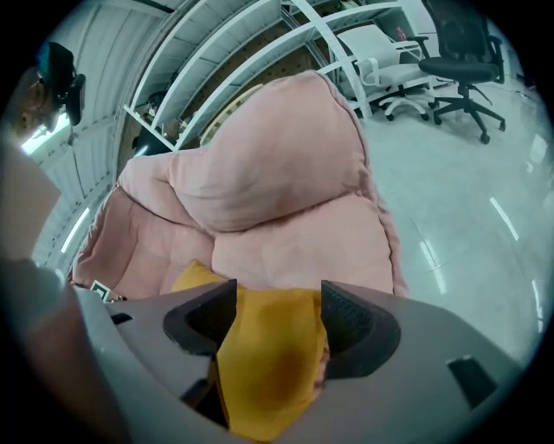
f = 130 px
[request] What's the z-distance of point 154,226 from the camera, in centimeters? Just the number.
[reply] 33.2
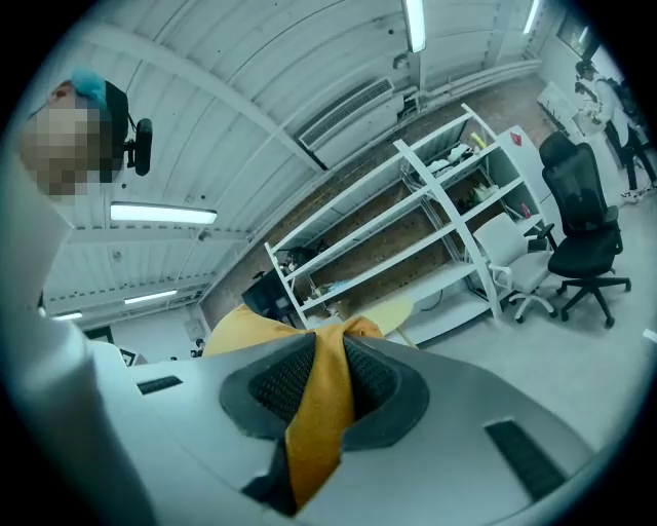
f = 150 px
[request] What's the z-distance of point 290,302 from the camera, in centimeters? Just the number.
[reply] 231.2
